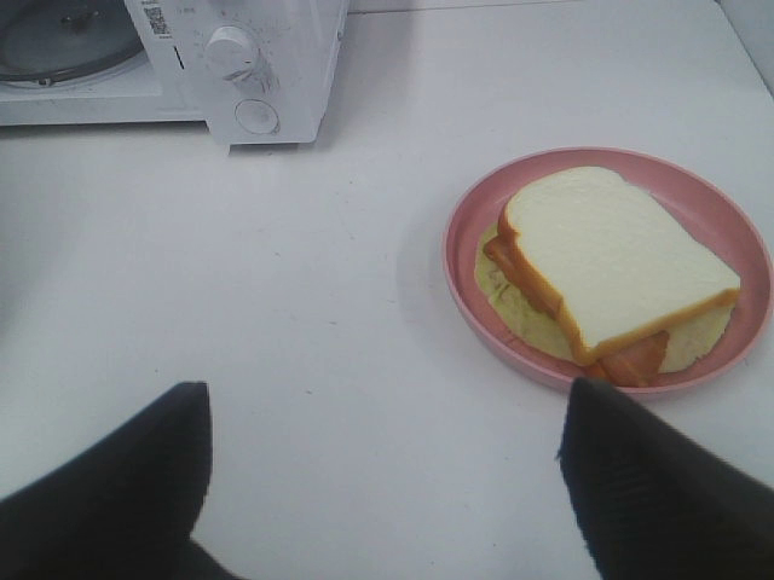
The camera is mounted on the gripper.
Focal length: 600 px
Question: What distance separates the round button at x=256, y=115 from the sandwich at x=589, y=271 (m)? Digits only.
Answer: 0.301

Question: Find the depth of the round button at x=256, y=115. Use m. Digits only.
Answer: 0.509

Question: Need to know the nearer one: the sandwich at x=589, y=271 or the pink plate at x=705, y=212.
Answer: sandwich

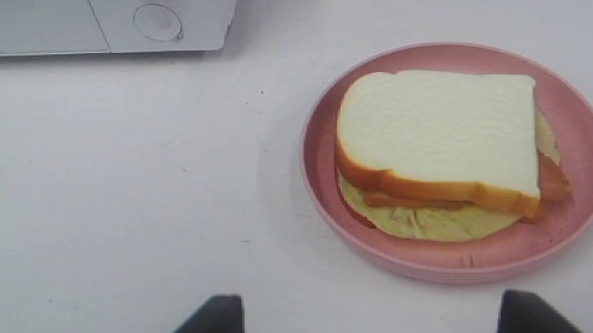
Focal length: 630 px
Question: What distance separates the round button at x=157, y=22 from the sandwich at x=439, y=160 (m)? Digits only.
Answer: 0.260

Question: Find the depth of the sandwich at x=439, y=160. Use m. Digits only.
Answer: 0.394

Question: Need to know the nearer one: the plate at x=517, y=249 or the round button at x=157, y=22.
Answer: plate

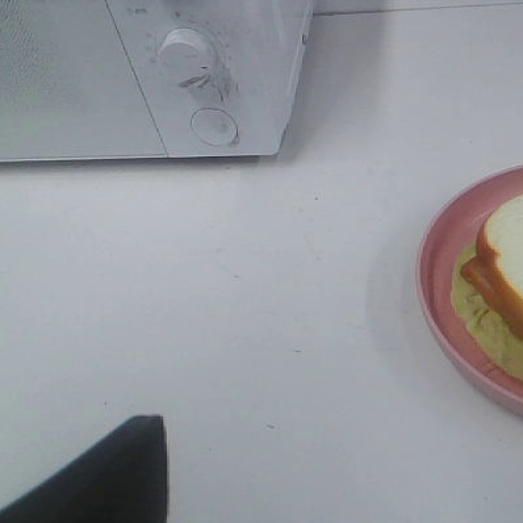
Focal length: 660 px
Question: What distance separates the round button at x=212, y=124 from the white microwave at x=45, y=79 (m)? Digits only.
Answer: 0.122

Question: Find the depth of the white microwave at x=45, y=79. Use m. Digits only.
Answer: 0.486

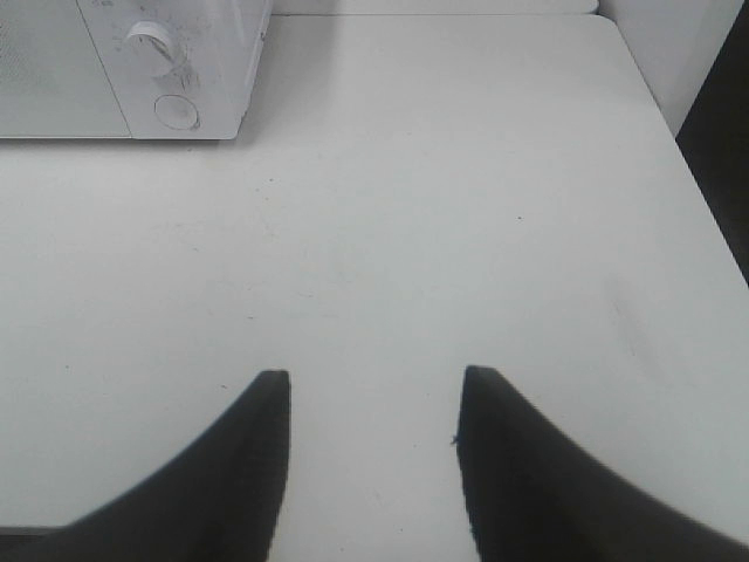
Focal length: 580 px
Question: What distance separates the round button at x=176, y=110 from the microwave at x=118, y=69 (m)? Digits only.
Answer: 0.052

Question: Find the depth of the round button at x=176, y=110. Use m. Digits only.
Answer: 0.497

